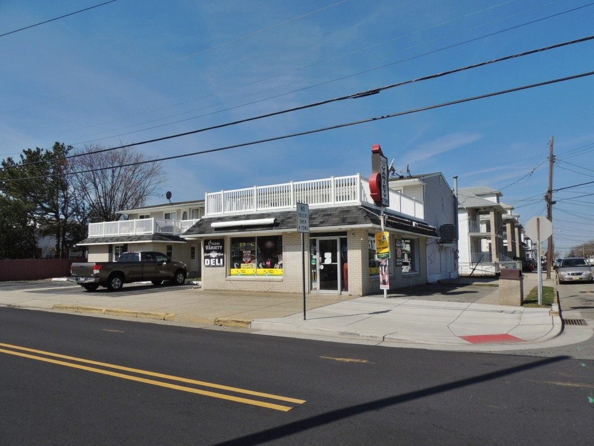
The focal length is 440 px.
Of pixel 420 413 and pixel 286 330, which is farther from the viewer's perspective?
pixel 286 330

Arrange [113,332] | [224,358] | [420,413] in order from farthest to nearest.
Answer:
[113,332] > [224,358] > [420,413]

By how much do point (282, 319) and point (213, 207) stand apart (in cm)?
1121

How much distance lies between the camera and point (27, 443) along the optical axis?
4137mm

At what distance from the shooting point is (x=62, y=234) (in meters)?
44.2

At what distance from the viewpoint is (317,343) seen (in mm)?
9133

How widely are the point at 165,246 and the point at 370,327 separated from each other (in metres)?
26.6

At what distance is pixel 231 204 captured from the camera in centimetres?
2109

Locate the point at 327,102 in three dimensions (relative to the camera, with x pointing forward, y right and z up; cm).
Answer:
(1307, 89, 358)

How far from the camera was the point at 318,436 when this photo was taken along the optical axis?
4227 millimetres

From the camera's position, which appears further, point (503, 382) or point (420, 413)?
point (503, 382)

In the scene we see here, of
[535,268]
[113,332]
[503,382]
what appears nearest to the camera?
[503,382]

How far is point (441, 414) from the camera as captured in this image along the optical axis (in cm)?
484

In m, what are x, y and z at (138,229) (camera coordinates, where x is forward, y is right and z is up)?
(33.81, -12.21, -0.50)

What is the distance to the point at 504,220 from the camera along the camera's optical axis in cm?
5503

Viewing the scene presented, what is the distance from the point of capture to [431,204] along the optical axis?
87.2ft

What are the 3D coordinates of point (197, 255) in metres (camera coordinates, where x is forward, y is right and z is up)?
(35.62, -8.05, -2.63)

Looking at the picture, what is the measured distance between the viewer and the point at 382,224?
15758 millimetres

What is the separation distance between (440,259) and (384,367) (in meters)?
21.9

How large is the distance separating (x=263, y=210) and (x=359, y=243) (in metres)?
5.13

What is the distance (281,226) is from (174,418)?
1345 centimetres

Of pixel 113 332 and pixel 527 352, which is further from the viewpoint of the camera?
pixel 113 332

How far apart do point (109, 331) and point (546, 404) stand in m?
9.25
